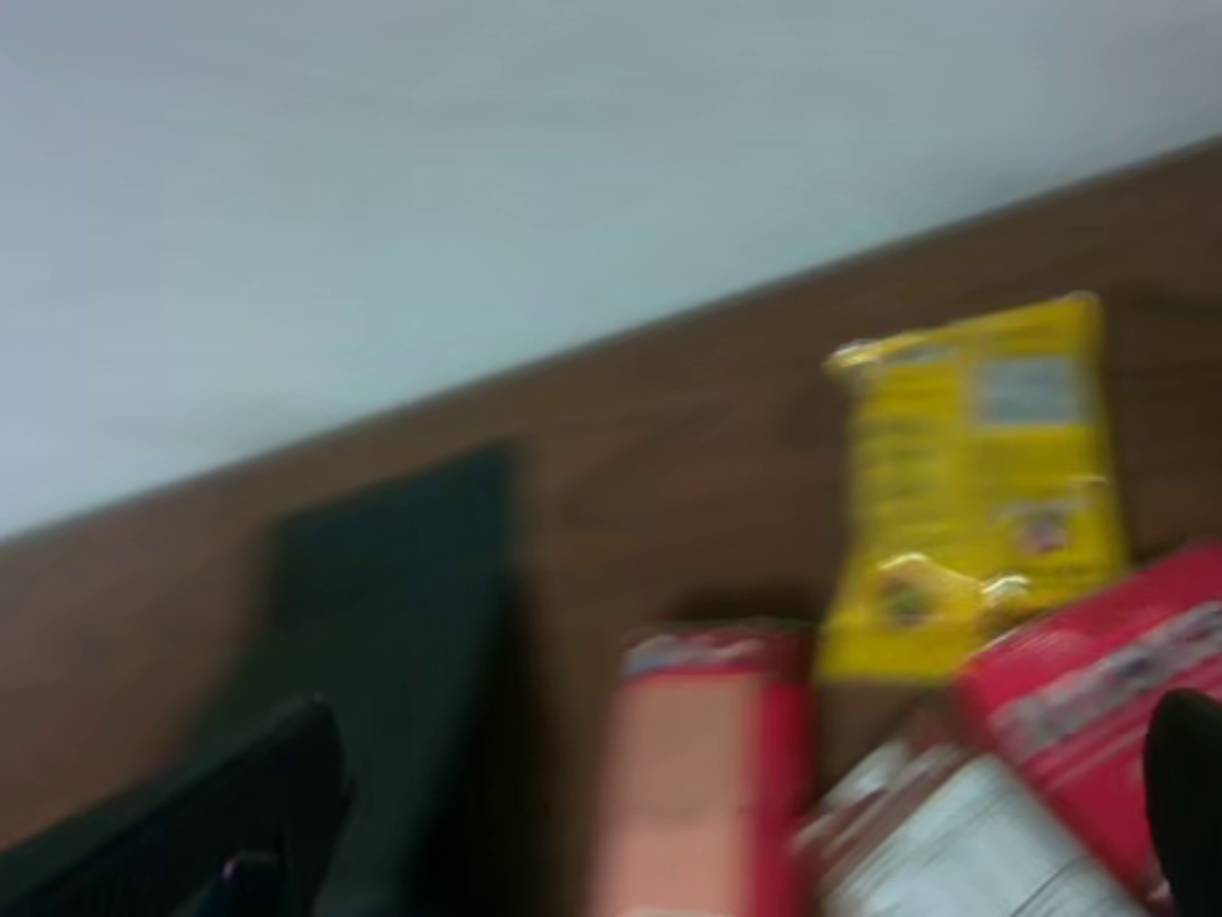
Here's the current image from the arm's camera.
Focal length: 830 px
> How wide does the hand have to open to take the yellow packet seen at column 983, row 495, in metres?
0.11 m
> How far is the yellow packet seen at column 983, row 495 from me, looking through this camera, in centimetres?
35 cm
